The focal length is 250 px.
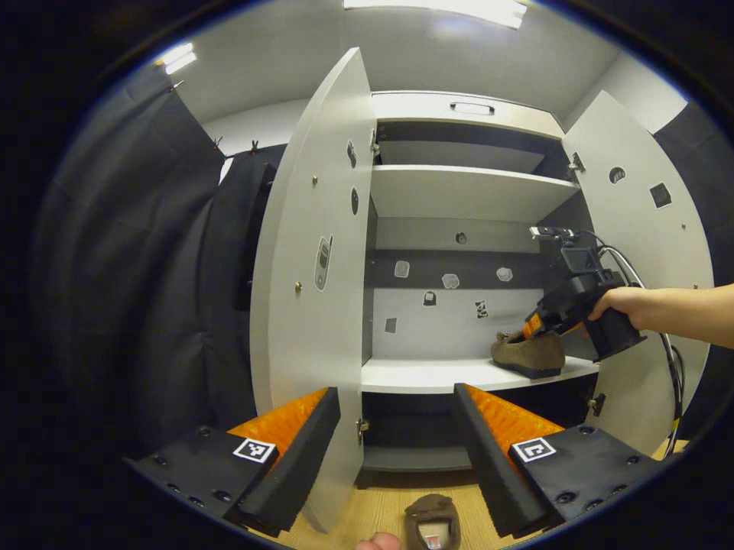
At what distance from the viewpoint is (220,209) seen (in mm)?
939

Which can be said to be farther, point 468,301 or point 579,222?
point 468,301

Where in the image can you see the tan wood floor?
[378,508]

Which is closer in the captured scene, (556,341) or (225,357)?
(556,341)

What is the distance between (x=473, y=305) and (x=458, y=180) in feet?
1.38

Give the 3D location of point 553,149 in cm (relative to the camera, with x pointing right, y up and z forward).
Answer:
(53.2, 43.2, 47.3)

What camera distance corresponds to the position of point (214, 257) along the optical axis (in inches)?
34.74

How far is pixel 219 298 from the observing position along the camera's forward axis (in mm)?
880

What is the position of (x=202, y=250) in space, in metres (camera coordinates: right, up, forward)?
(-0.711, 0.117, 0.875)

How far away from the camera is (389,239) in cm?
76.5

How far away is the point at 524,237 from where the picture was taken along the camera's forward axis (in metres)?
0.69

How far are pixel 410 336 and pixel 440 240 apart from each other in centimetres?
35.4

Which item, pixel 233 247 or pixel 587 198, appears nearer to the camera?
pixel 587 198

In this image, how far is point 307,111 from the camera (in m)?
0.18

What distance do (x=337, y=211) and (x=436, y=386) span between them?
350mm

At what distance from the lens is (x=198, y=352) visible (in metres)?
0.76

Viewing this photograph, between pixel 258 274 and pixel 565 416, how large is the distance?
76.7 centimetres

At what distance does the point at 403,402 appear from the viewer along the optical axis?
0.62m
